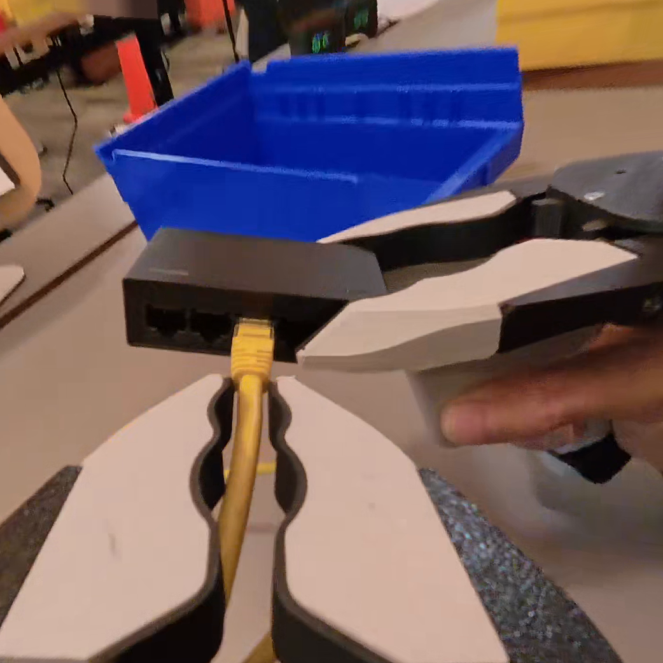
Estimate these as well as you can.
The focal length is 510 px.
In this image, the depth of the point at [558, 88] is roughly 661 mm.
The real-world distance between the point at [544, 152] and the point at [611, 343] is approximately 413 mm.
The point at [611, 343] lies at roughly 179 mm from the camera.
